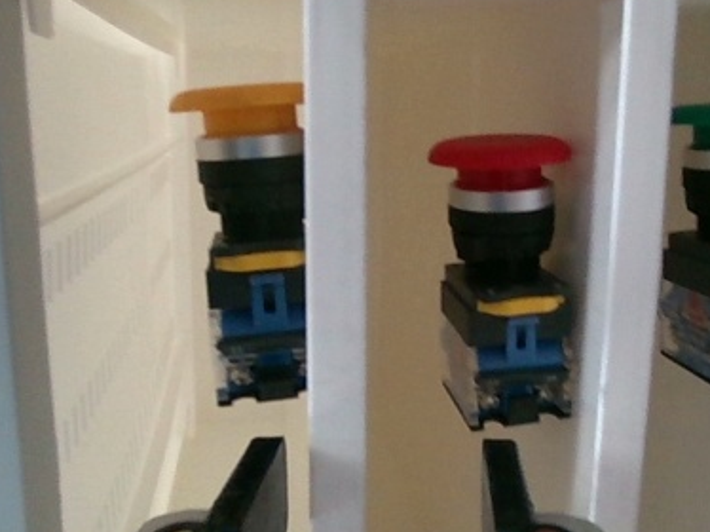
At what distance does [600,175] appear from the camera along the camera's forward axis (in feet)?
0.535

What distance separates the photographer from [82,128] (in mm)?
197

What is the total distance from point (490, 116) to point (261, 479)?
138 millimetres

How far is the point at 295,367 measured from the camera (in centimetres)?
19.3

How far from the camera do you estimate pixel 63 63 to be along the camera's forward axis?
173mm

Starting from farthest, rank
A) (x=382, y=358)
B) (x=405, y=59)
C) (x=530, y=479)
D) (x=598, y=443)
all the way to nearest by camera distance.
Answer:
(x=382, y=358) > (x=405, y=59) > (x=530, y=479) > (x=598, y=443)

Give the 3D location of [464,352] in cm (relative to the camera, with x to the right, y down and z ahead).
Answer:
(3.0, 2.4, 20.1)

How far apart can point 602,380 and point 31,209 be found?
0.414 feet

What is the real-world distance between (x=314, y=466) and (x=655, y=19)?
117mm

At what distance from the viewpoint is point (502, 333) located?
7.60 inches

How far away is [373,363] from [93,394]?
4.02 inches

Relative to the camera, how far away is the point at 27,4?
14.4 cm

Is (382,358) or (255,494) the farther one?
(382,358)

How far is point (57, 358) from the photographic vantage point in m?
0.173

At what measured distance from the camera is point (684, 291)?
20.5 cm

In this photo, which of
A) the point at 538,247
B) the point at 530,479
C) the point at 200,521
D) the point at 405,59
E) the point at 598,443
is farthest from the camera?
the point at 405,59

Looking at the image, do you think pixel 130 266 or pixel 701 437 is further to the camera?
pixel 130 266

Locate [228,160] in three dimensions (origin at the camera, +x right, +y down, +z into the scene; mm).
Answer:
(-30, -26, 182)

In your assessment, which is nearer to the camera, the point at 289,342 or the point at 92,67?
the point at 289,342

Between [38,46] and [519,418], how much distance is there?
0.147 meters

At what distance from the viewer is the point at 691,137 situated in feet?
0.646

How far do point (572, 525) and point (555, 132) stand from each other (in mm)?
105

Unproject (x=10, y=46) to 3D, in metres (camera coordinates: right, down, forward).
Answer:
(-0.061, -0.039, 0.135)
